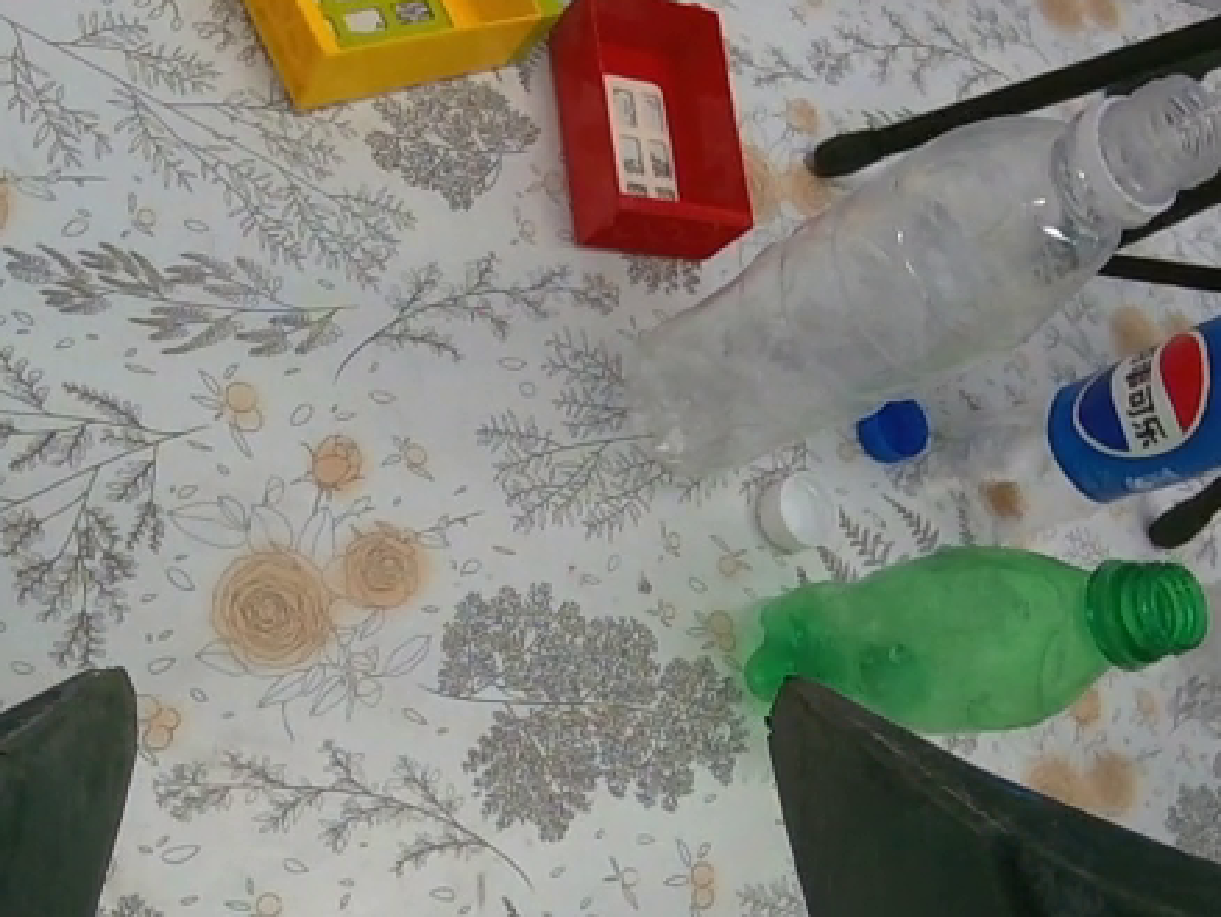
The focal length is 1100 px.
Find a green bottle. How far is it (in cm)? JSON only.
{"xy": [965, 636], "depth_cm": 33.4}
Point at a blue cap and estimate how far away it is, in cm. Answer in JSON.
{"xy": [896, 433], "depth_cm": 47.4}
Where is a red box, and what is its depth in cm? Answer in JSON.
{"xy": [617, 32], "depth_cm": 45.1}
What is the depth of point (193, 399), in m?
0.358
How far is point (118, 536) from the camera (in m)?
0.340
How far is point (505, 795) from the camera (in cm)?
37.8
